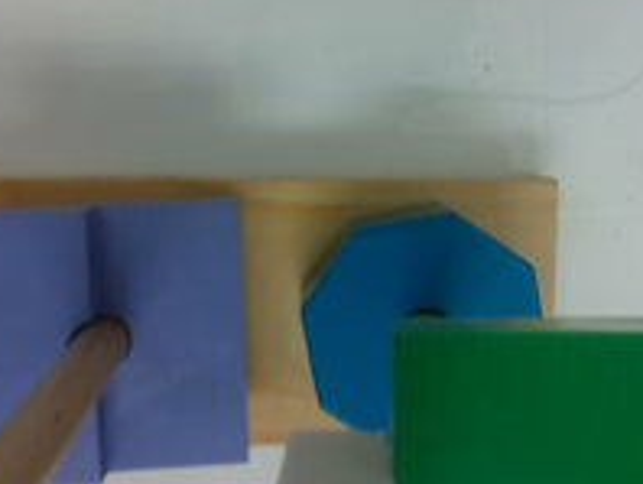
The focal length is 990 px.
How far away does the spot at column 430, row 362 sit from the point where this was shot? In cm, please. Reply in plain English.
About 10.8 cm from the camera.
distance camera the spot at column 160, row 287
In cm, please. Reply in plain English.
I'd estimate 28.8 cm.
Assess if the spot at column 634, row 355 is at a larger distance from the camera than the spot at column 336, row 154. Return a boolean.
false
Distance of the spot at column 566, row 76 from the lens? In cm, please. Reply in plain English.
The camera is 32.7 cm from the spot at column 566, row 76.
In this picture, how far from the camera is the spot at column 310, row 134? In cm, please. Reply in plain English.
The depth is 32.8 cm.
